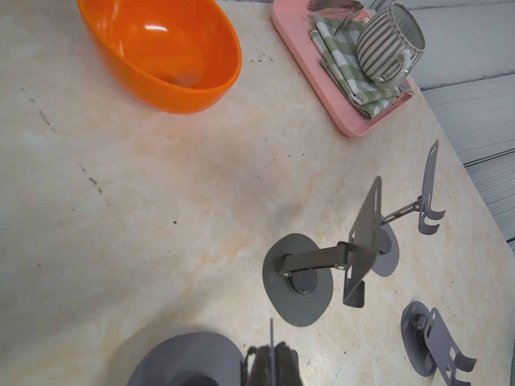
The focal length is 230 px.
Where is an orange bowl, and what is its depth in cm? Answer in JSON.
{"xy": [167, 45], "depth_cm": 20.2}
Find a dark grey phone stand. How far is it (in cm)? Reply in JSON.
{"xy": [431, 348], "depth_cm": 28.2}
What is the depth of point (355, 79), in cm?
37.9
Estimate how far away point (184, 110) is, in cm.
18.1
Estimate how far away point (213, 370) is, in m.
0.17
